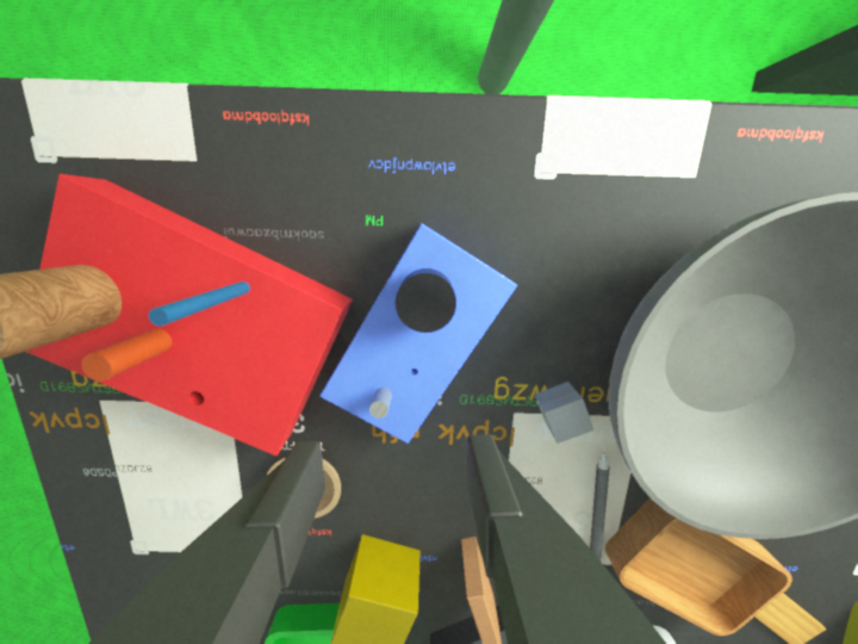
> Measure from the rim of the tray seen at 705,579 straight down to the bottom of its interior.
0.8 inches
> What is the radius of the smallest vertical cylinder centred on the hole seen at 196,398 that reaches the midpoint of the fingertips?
5.3 inches
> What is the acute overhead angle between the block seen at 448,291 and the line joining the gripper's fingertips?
57°
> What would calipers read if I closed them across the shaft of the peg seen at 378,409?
0.4 inches
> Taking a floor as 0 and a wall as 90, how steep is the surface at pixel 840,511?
86°
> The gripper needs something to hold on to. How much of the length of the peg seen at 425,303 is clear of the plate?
0.8 inches
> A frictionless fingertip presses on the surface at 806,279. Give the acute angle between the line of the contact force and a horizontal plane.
65°
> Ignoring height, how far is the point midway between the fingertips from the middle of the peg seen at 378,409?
1.3 inches
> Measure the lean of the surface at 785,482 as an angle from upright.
43°
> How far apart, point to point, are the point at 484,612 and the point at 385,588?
2.7 inches
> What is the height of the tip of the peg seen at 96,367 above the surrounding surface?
1.6 inches
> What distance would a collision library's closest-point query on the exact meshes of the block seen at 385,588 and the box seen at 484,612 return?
1.4 inches
